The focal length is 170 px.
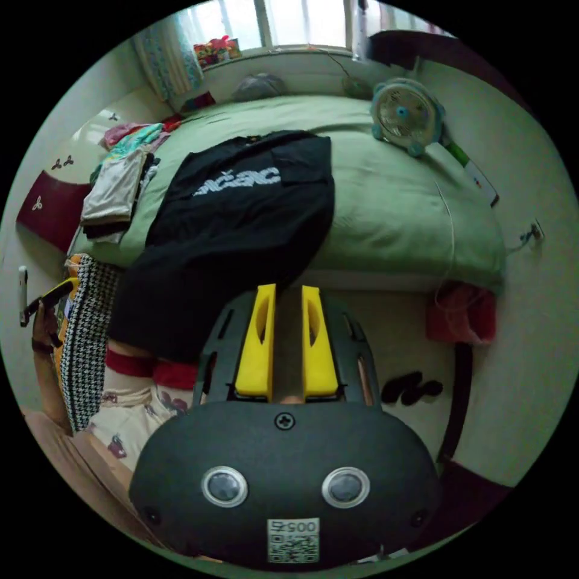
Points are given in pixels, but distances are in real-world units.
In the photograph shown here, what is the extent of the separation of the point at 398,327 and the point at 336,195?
2.277ft

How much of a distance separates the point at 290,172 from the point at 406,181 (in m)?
0.34

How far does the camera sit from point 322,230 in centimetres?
34.2

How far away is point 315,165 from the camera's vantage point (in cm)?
38.1

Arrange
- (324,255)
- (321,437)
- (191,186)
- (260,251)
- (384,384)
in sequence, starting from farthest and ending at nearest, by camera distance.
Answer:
(384,384), (191,186), (324,255), (260,251), (321,437)

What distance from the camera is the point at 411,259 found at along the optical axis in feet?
1.12

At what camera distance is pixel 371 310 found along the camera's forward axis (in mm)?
764

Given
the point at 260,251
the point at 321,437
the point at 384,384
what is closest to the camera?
the point at 321,437

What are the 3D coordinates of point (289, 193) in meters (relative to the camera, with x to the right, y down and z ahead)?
(0.003, -0.236, 0.359)

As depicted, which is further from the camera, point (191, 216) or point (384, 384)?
point (384, 384)

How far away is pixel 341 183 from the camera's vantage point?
1.194ft

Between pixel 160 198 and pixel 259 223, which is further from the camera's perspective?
pixel 160 198

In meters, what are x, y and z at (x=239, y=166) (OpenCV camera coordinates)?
(-0.152, -0.401, 0.430)

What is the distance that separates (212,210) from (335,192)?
12.20 inches

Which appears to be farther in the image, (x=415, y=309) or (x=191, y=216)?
(x=415, y=309)

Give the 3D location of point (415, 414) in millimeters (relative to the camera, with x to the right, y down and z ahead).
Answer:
(653, 615, 588)

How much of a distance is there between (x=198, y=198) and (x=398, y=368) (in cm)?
105.6

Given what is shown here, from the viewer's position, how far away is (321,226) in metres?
0.34

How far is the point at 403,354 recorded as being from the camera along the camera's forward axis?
68.7 centimetres

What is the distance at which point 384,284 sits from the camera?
696mm

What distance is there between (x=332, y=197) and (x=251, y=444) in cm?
41.9

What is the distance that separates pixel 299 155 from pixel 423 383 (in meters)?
1.11

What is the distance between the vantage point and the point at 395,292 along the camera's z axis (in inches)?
30.41
